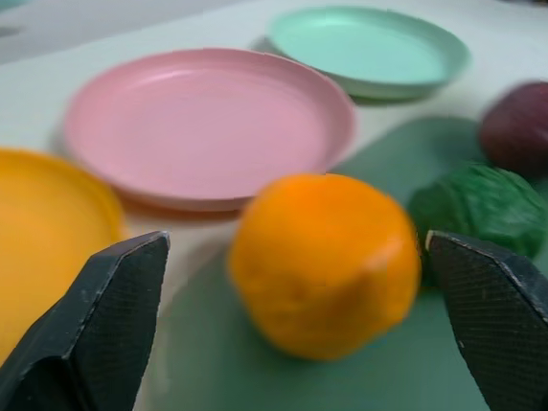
Now find how far the surface at (393, 36) is from the surface at (208, 64). Reply in plain English.
~9.2 inches
Farther one, the surface at (498, 204) or the surface at (148, 331)? Reply in plain English.
The surface at (498, 204).
Say the depth of the surface at (140, 133). Reply in plain English.
Its depth is about 10.4 inches.
Does the camera see the surface at (222, 79) from a shorter distance than the surface at (307, 192)?
No
The surface at (208, 64) further away than the surface at (393, 36)?
No
